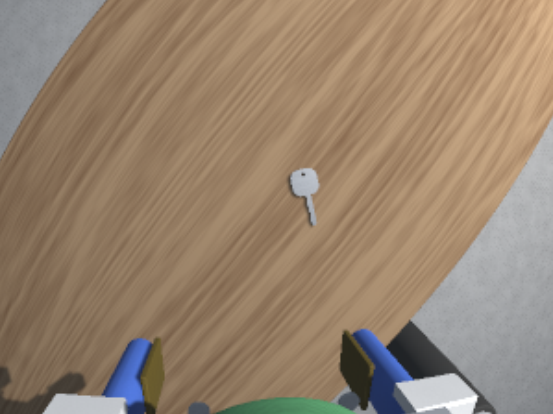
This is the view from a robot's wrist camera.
> What's the camera's distance to the spot at pixel (237, 115)?
Options: 216 mm | 365 mm
365 mm
> I want to know how far the key at pixel (306, 187) is from the spot at pixel (154, 209).
Options: 160 mm | 580 mm | 305 mm
160 mm
> Depth reading at the key at pixel (306, 187)?
Options: 803 mm | 376 mm
376 mm
> distance the spot at pixel (180, 0) and the spot at pixel (34, 233)
Options: 312 mm | 542 mm
312 mm
> For the spot at pixel (34, 233) and the spot at pixel (450, 307), which is farther from the camera?
Options: the spot at pixel (34, 233) | the spot at pixel (450, 307)
the spot at pixel (450, 307)
> How far does the camera sit from the spot at pixel (252, 91)?
Options: 774 mm | 364 mm
364 mm
> How far is the spot at pixel (28, 254) from where the picture was taken?
Options: 221 mm | 137 mm | 576 mm | 357 mm
357 mm
